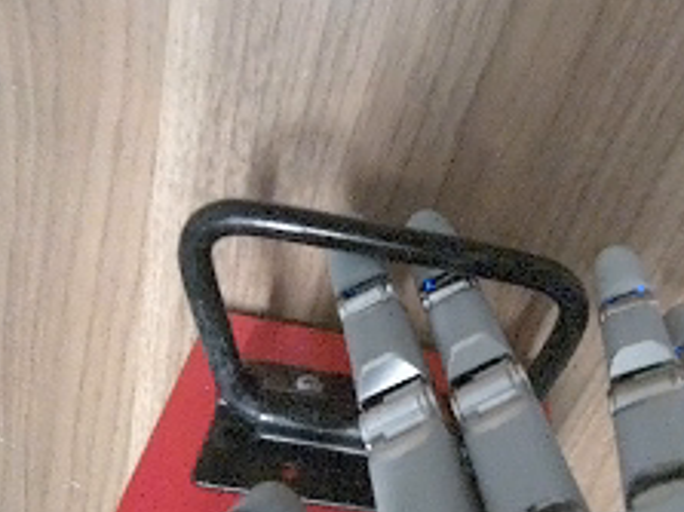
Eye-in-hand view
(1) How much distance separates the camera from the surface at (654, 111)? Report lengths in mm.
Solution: 176 mm
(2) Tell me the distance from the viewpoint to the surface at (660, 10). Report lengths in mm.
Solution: 163 mm
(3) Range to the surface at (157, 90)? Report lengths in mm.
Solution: 200 mm
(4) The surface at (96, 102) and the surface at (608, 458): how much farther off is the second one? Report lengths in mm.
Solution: 45 mm
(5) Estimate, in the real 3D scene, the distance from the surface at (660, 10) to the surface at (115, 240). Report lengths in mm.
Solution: 168 mm
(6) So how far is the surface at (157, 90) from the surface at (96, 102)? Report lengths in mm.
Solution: 18 mm
